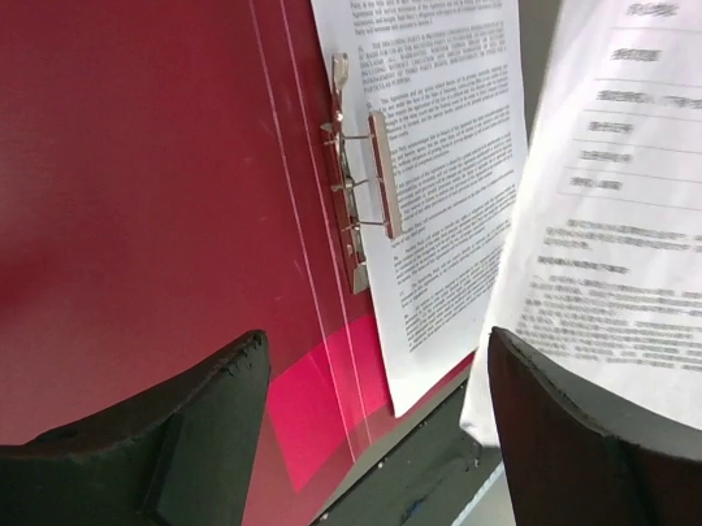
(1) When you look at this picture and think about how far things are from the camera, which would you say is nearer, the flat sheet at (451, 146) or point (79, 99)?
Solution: Point (79, 99)
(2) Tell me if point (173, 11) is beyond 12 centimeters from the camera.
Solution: Yep
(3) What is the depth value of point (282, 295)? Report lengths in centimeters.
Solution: 26.7 centimeters
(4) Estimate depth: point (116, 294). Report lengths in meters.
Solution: 0.206 meters
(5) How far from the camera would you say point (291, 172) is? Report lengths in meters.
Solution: 0.261 meters
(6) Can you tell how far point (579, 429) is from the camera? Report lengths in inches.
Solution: 3.1 inches
